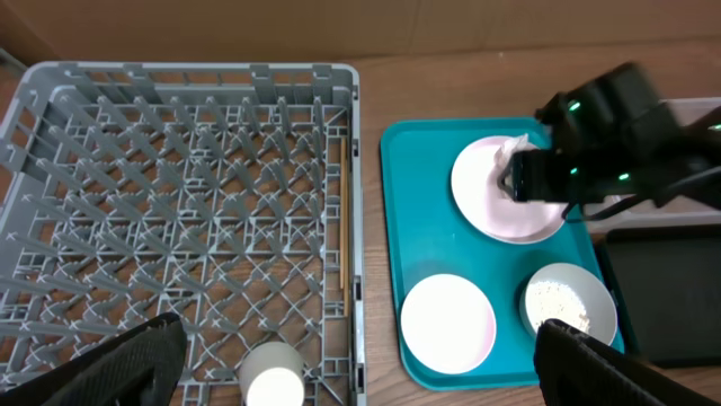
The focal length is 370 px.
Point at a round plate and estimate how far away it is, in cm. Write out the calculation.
Pixel: (519, 223)
Edge pixels: (464, 148), (538, 241)
Apparent size = sqrt((538 - 464)^2 + (241 - 148)^2) = 119 px
True size: about 17.9 cm
Depth = focal length * true size / apparent size = 370 * 17.9 / 119 = 55.7 cm
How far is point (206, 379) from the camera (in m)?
0.45
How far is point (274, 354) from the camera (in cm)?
40.2
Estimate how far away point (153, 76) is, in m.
0.56
